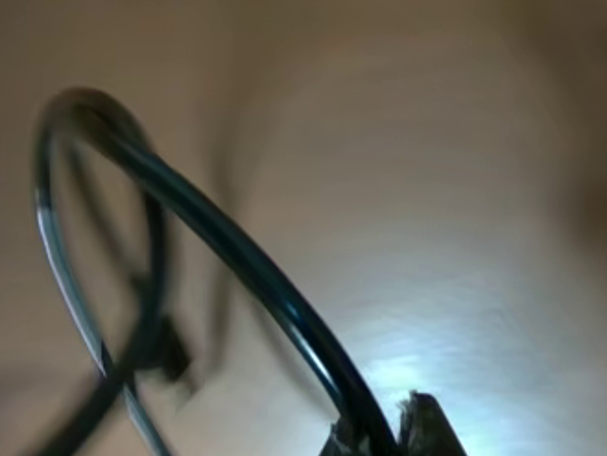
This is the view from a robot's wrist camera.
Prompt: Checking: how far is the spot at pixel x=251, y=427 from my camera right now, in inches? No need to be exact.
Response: 8 inches

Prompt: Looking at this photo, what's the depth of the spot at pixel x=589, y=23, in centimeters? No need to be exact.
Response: 16 centimeters

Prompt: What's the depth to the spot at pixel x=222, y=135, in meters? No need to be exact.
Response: 0.21 meters

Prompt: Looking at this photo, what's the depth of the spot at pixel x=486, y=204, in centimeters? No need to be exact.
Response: 17 centimeters

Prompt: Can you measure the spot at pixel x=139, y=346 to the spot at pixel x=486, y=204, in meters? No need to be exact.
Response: 0.14 meters

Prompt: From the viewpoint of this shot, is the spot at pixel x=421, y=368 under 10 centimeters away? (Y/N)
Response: N

